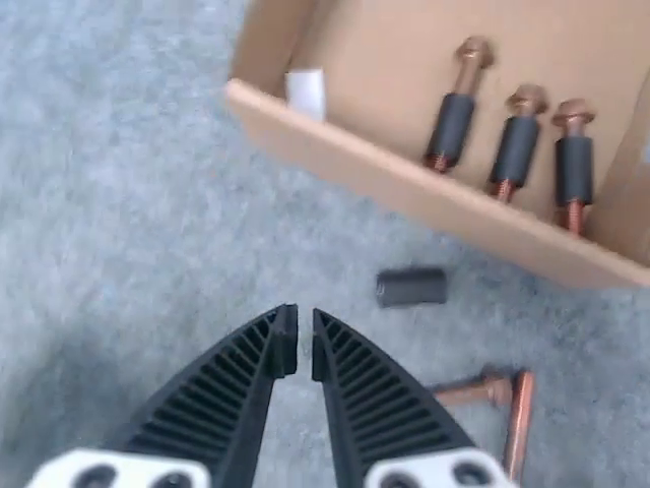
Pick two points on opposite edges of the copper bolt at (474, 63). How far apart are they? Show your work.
Physical span ≈ 3.0 cm
Opposite edges: (472, 95), (476, 36)
Span in the image = √((476 − 472)² + (95 − 36)²) = 59 px
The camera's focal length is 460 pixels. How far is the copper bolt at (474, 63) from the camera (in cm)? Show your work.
Depth = focal length × physical span / span in the image = 460 × 3.0 / 59 = 23.4 cm
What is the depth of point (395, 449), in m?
0.081
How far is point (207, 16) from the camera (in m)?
0.253
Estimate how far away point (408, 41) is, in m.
0.253
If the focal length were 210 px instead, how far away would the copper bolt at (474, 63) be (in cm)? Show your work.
Depth = focal length × physical span / span in the image = 210 × 3.0 / 59 = 10.7 cm
